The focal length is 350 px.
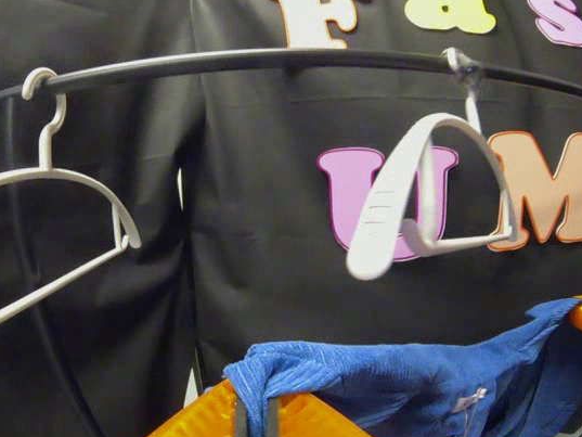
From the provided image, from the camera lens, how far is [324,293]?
0.842 m

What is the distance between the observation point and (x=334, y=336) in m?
0.854

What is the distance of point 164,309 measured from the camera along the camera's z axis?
2.439 feet

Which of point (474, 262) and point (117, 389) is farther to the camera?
point (474, 262)

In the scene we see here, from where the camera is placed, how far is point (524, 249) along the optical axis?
71.6cm

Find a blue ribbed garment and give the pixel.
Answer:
[429,377]

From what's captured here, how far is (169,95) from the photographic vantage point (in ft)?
2.398

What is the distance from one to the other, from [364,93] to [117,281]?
2.324 ft

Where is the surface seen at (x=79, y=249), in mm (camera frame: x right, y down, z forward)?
(-379, 65, 538)

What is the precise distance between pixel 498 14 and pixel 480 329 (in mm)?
916

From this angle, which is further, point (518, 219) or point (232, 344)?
point (232, 344)

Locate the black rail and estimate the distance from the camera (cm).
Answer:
[267, 58], 22.5 cm

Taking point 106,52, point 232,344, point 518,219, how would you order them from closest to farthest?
point 106,52 → point 518,219 → point 232,344

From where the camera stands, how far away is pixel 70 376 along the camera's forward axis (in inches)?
9.08

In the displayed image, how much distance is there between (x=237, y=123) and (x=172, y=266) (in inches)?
16.91

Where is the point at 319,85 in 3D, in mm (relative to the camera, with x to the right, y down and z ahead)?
(72, -355, 759)

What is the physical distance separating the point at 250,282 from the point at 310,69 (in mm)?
623

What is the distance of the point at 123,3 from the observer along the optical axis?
0.574 metres

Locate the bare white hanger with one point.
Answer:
(424, 193)

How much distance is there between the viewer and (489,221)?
711 mm
